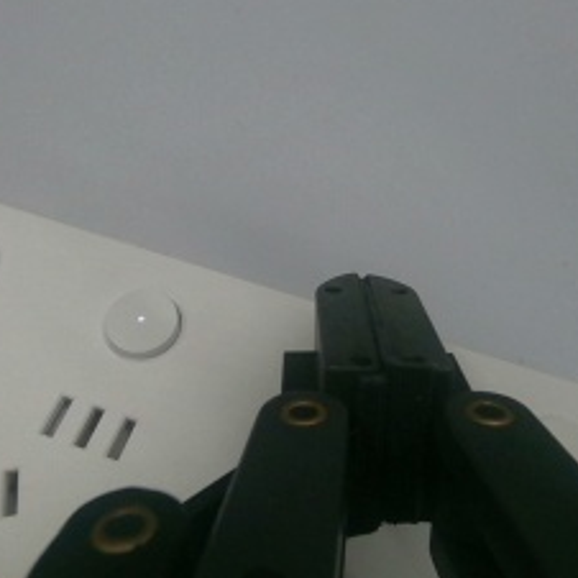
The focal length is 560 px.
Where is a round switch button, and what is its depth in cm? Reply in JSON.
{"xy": [141, 323], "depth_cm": 11.0}
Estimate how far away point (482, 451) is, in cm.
6.4
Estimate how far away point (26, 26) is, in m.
0.203
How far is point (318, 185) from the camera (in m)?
0.175
